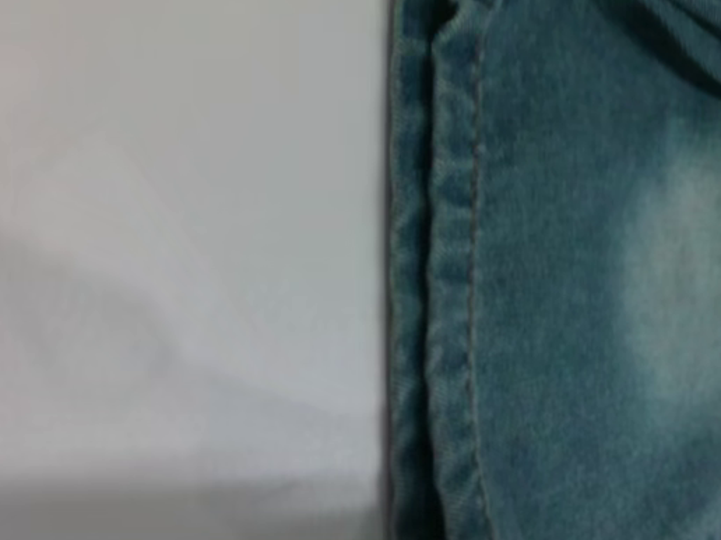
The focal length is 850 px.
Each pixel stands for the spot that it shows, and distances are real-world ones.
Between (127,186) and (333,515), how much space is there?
7.9 centimetres

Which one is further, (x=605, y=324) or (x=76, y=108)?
(x=605, y=324)

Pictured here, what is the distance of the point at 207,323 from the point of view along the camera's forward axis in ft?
0.50

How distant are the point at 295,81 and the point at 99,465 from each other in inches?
3.06

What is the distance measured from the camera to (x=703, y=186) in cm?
28.2

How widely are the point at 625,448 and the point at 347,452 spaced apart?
0.11 metres

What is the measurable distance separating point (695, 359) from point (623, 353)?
0.05m

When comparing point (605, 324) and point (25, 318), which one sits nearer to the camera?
point (25, 318)

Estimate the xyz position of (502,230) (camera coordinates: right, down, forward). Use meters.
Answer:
(0.035, -0.010, 0.207)

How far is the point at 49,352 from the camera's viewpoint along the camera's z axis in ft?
0.43

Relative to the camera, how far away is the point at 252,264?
158mm

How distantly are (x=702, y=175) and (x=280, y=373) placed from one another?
182 millimetres

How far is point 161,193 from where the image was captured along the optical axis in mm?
145

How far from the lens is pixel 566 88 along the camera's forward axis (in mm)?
225

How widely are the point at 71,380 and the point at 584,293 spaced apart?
14.7 cm

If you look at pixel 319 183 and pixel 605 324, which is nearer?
pixel 319 183

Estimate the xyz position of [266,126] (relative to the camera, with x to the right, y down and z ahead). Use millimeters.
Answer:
(-18, -27, 159)

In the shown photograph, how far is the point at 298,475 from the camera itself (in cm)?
16.8

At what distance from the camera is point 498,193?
0.20 m

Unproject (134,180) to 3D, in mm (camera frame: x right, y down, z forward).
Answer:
(-37, -15, 141)

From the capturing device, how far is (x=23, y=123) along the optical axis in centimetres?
12.8
